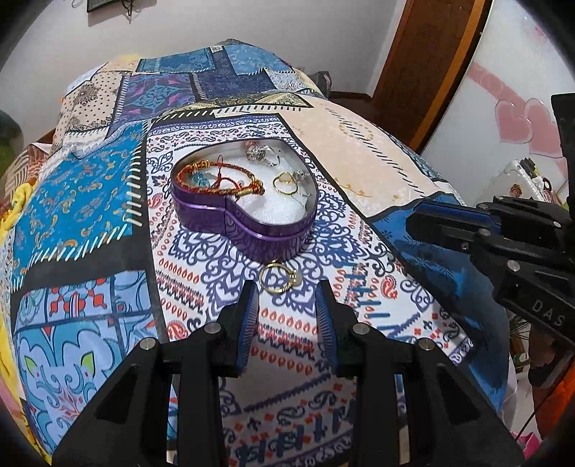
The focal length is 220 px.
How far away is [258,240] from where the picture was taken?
12.2cm

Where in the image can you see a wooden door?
(431, 65)

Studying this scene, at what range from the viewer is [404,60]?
1247mm

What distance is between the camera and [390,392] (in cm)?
4.5

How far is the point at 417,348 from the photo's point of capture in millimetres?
62

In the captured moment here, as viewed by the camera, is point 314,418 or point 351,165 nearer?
point 314,418

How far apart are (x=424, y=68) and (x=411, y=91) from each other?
0.865 feet

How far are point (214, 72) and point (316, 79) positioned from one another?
1.08 meters

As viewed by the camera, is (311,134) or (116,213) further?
(311,134)

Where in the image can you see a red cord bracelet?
(219, 178)

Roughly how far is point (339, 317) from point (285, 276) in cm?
5.3

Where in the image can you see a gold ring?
(286, 183)

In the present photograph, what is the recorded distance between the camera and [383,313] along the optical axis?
12.0 centimetres

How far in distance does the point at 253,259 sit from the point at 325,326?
2.56 inches

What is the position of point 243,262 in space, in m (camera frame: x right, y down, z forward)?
(-0.028, 0.019, 0.134)

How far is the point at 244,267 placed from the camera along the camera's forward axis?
0.13 meters

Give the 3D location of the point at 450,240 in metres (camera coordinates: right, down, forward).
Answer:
(0.084, 0.005, 0.092)

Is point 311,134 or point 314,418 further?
point 311,134

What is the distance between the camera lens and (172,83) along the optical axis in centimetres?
38.5

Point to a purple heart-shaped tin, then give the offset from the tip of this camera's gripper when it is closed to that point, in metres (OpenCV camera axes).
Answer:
(248, 230), offset (-0.021, -0.035, -0.011)

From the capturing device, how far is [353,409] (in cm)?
8.4
